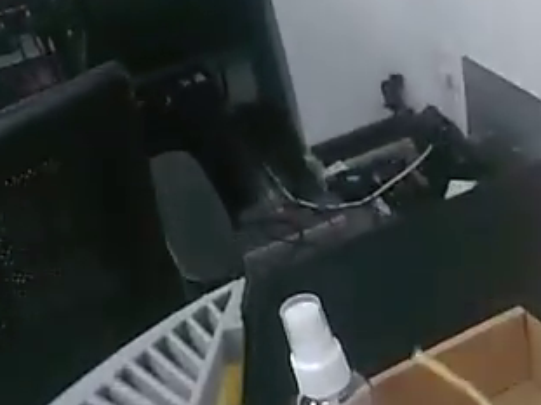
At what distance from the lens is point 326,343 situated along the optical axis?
33.1 centimetres

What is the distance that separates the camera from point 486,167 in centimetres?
175.4

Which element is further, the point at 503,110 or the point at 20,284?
the point at 503,110

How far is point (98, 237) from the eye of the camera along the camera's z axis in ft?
1.835

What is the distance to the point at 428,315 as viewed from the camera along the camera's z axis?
0.533m

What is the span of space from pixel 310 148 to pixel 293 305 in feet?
6.049

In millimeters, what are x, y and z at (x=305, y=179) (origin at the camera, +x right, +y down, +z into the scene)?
(89, -58, 2036)

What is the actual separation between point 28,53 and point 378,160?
0.883 m

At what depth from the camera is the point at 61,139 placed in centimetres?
49.5

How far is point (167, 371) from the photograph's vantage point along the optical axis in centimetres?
10.5

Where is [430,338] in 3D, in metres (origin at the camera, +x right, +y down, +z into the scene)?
(0.104, 0.088, 0.516)

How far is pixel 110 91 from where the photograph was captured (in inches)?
19.30

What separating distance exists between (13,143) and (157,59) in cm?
150.4

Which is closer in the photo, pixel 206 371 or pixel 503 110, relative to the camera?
pixel 206 371

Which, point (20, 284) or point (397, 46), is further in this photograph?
point (397, 46)

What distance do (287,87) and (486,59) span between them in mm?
606

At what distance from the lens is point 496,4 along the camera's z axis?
1.449 m

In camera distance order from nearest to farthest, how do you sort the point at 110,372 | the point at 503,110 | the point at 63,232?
the point at 110,372
the point at 63,232
the point at 503,110

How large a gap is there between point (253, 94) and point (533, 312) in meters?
1.594

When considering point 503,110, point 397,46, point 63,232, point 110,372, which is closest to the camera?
point 110,372

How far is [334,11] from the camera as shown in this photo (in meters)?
2.057

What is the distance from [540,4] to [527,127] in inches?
10.67

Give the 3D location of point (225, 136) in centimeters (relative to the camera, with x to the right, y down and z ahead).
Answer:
(-11.9, -17.4, 208.6)
